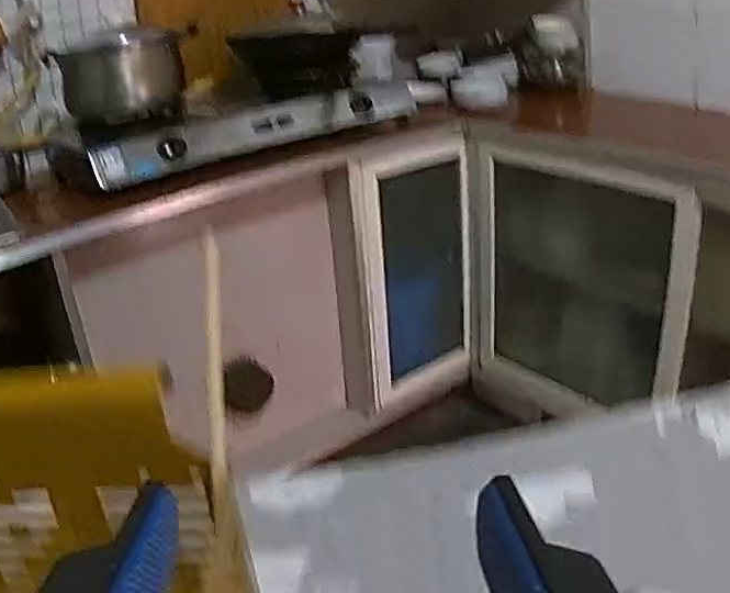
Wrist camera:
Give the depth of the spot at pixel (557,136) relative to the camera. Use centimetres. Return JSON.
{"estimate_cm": 127}
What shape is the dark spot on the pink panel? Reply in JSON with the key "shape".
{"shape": "round"}
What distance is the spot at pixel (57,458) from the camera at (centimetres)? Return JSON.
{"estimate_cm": 26}
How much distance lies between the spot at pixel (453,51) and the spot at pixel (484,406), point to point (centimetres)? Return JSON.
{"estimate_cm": 104}
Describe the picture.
A blurry view of a kitchen corner shows a pot and a dark pan on a gas stove, white dishes on a reddish-brown counter, glass-fronted cabinets below, and two blue-and-black gripper fingers in front of yellow and grey surfaces.
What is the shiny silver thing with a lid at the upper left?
It is a metal cooking pot.
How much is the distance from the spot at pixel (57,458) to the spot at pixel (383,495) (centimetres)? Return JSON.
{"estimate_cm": 21}
